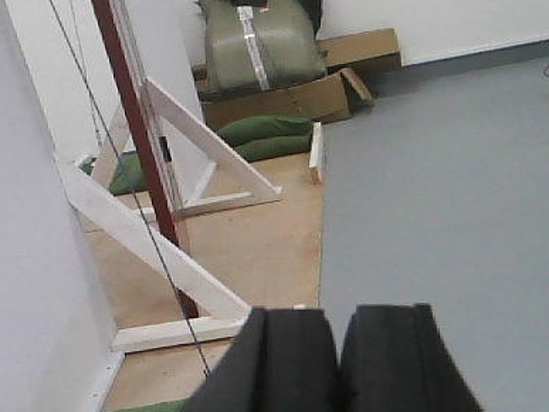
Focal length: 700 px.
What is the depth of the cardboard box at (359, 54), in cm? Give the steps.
Real size ≈ 22.6 cm
Edges: (356, 35), (364, 75)
Apparent size = √((364 − 356)² + (75 − 35)²) = 41 px
Depth = focal length × real size ÷ apparent size = 700 × 22.6 ÷ 41 = 385.9 cm
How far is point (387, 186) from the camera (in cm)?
269.9
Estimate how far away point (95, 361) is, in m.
1.762
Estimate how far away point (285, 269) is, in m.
2.175
